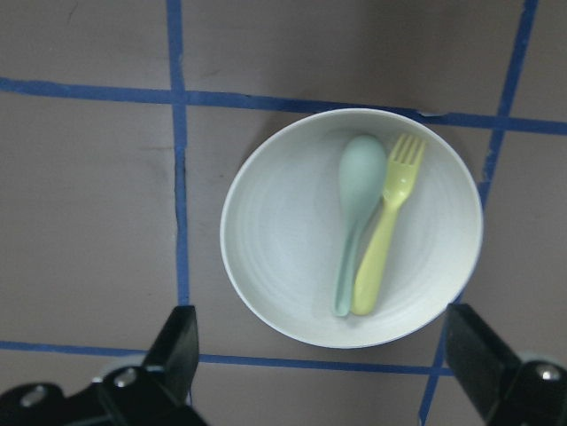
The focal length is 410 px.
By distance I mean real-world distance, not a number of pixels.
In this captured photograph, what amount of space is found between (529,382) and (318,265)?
259mm

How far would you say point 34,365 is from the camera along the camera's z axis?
1.262 feet

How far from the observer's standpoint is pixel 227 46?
28.5 centimetres

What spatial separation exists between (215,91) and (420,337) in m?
0.281

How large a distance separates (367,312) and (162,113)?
23.0cm

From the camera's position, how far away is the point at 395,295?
0.359 meters

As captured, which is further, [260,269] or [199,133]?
[260,269]

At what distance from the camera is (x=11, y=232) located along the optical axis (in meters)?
0.333

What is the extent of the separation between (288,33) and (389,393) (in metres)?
0.340

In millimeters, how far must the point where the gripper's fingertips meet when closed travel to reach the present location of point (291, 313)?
198

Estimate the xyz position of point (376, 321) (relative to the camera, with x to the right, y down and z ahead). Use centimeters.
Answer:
(7.4, 9.5, 35.8)

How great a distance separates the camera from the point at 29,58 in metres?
0.285

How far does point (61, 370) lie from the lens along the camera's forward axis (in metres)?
0.388

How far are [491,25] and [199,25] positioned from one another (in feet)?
0.653

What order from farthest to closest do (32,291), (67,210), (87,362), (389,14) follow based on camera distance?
(87,362) > (32,291) > (67,210) > (389,14)

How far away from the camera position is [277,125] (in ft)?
1.007

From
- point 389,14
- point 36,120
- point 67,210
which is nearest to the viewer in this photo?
point 389,14

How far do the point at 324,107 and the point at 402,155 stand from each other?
6.7cm

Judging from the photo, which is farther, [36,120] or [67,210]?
[67,210]

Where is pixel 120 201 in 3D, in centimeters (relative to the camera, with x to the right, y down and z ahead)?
(-13.4, -0.8, 32.5)

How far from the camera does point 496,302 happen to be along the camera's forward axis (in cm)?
37.1

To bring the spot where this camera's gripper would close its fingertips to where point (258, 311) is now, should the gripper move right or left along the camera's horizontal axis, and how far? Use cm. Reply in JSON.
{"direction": "left", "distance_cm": 3.8}

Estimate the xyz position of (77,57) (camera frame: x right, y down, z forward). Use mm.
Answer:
(-148, -107, 286)

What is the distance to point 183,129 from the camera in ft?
1.003

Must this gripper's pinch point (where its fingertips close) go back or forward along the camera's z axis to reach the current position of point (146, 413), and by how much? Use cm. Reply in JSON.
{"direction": "back", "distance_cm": 7.7}

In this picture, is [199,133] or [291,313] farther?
[291,313]

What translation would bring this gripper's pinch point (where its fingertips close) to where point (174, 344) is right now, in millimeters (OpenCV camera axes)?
(-44, -1, -43)
